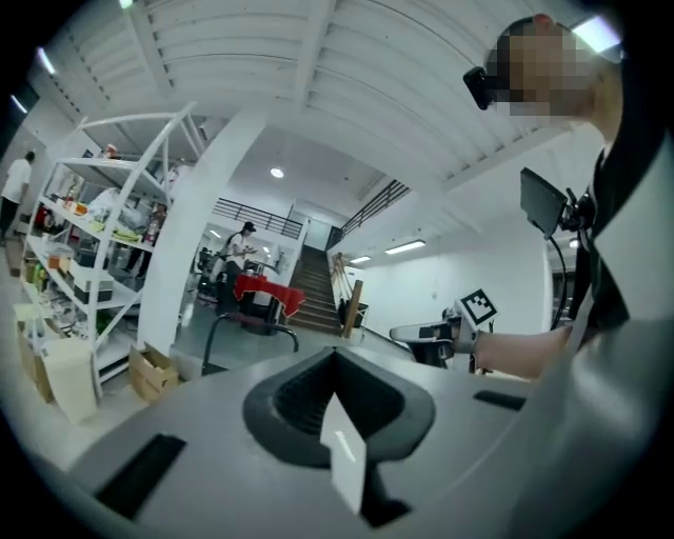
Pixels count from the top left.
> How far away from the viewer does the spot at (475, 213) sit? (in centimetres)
Approx. 198.8 cm
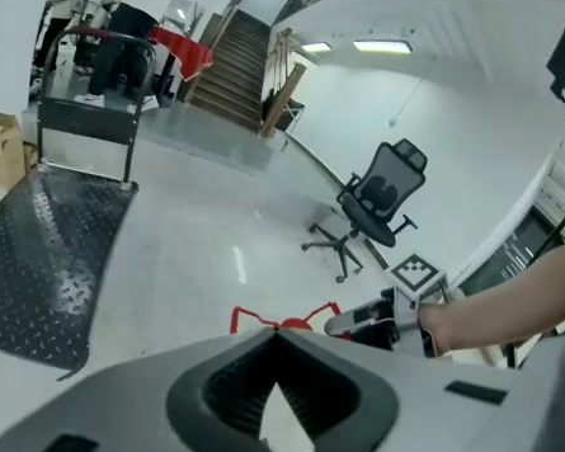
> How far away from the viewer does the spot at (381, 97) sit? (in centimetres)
Approx. 268.0 cm
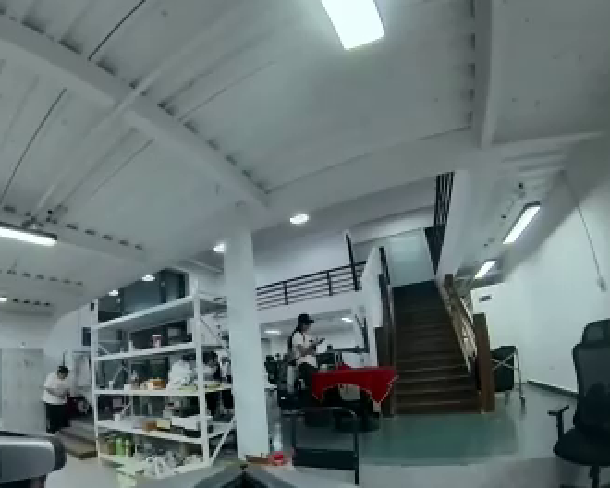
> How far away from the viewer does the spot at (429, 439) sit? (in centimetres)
Approx. 233.0 cm
